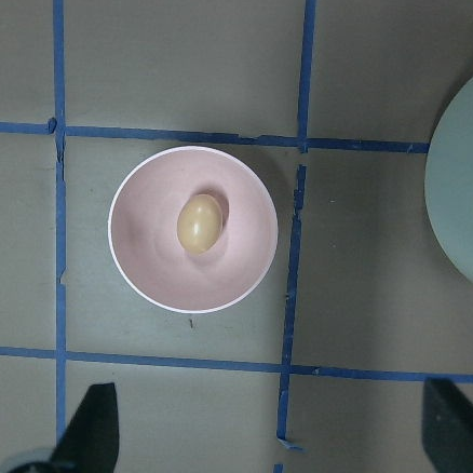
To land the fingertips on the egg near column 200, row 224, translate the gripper 0.038 m to the left, 0.017 m up and 0.311 m forward.
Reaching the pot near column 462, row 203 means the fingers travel 0.174 m to the right, 0.042 m up and 0.241 m forward.
